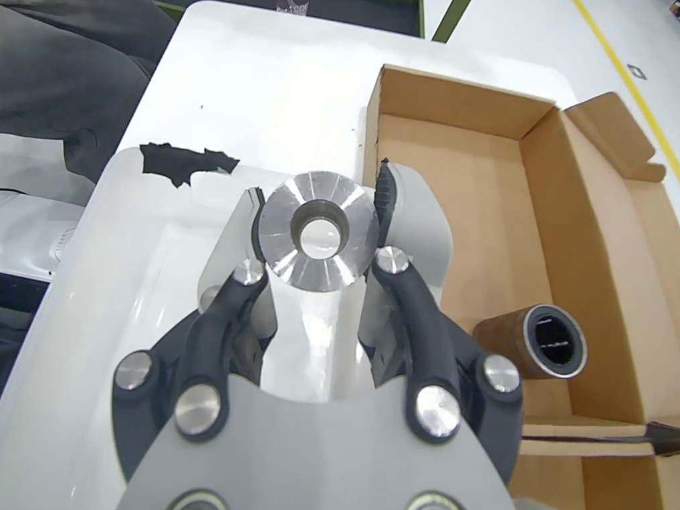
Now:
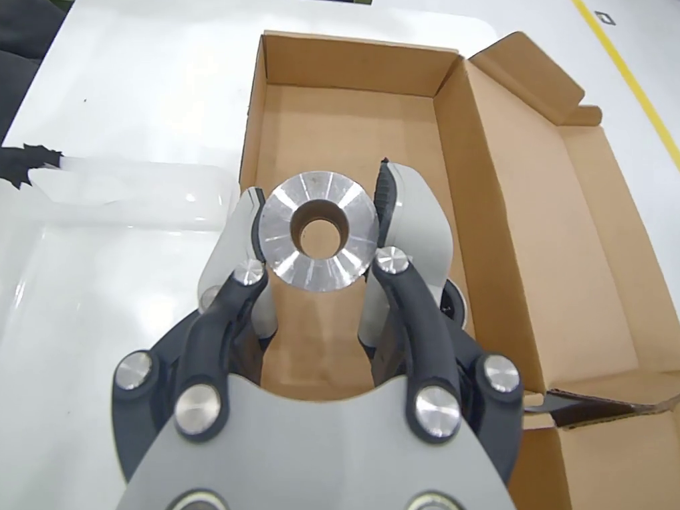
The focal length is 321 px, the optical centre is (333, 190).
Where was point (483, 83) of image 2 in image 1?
[575, 135]
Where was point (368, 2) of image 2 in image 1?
[444, 41]
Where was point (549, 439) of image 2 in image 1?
[646, 466]
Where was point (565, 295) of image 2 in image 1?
[651, 340]
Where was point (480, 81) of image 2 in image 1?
[573, 133]
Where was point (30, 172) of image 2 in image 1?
[194, 174]
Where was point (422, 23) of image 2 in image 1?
[504, 68]
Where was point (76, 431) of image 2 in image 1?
hidden
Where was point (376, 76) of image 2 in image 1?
[473, 116]
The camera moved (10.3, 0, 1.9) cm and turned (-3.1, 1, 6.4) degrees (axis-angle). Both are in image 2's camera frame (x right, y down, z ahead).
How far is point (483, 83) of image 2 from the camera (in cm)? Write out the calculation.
Match in image 1: (575, 135)
Lens distortion: too large to triangulate
Depth by eye ≈ 33.9 cm
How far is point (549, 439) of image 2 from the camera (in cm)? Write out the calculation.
Match in image 1: (646, 466)
Lens distortion: too large to triangulate
Depth by eye ≈ 19.3 cm
